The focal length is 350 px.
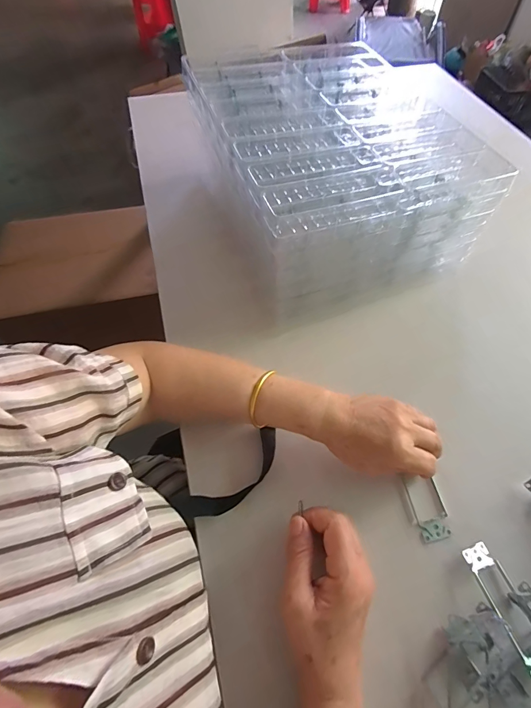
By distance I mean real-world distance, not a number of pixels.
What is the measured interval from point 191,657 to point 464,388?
0.421 m

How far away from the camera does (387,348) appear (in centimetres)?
49.1

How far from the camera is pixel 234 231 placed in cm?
63.2

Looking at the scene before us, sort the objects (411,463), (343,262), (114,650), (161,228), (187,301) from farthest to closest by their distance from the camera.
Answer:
(161,228) > (187,301) > (343,262) > (411,463) > (114,650)

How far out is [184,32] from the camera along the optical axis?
158.3 cm

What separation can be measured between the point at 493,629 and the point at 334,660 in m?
0.157

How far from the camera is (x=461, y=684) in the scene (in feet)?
1.055

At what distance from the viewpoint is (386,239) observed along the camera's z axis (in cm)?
42.8

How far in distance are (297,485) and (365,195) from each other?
36.2cm

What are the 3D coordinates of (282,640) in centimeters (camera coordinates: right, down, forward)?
(2.0, 25.7, 35.0)

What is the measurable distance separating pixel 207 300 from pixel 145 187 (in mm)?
307

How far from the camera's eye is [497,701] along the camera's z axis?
321 millimetres

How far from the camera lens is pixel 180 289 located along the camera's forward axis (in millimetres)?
628

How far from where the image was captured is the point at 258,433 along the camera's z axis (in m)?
0.457

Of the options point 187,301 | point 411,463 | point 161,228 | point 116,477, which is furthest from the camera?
point 161,228

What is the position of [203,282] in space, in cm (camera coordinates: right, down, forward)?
(-10.2, -13.3, 62.3)

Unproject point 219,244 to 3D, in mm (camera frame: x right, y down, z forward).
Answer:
(-79, -208, 640)

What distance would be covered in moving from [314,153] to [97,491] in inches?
17.28

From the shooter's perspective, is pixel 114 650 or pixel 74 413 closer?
pixel 114 650

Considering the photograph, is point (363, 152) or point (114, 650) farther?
point (363, 152)

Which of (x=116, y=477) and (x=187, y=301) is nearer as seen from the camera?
(x=116, y=477)

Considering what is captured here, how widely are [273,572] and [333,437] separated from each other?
5.85 inches

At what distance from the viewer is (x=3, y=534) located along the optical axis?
22.3cm
